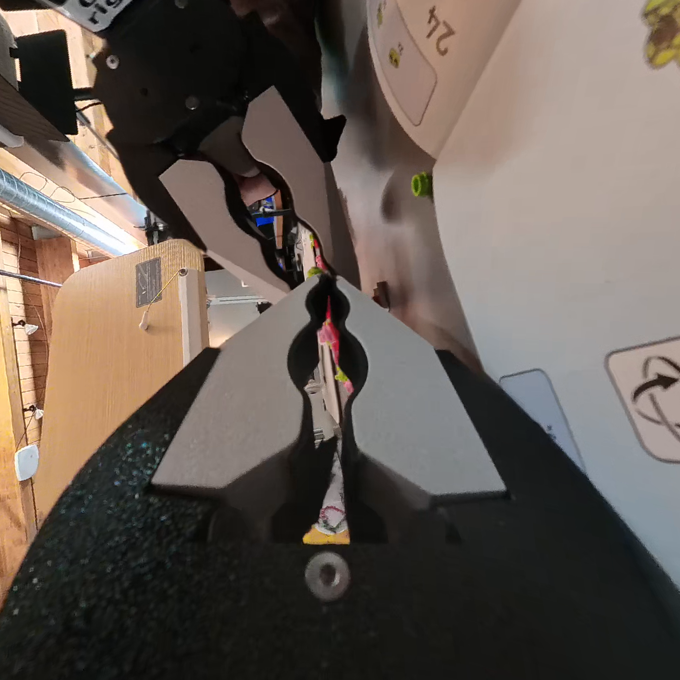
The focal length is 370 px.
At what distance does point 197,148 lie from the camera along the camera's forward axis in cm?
17.3

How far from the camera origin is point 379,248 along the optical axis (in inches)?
7.29

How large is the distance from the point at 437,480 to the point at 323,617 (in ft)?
0.10

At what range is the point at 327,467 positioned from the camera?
1.533 feet

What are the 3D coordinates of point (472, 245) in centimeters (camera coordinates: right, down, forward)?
(3.3, -2.4, 9.3)

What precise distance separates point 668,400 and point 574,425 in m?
0.02

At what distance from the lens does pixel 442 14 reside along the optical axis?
80 mm

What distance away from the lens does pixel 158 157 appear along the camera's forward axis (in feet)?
0.53

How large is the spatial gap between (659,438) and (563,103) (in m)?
0.05

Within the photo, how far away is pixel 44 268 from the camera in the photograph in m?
4.06

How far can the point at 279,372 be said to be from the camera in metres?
0.09

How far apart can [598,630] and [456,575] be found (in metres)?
0.02

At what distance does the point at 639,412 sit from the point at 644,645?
0.097 ft

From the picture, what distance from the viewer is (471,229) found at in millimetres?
93

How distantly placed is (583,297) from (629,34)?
0.04 m

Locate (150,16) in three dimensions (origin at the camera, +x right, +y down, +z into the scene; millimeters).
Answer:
(-82, -139, 148)

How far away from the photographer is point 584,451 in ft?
0.24

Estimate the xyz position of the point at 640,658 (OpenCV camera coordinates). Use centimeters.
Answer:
(3.7, 3.9, 5.0)
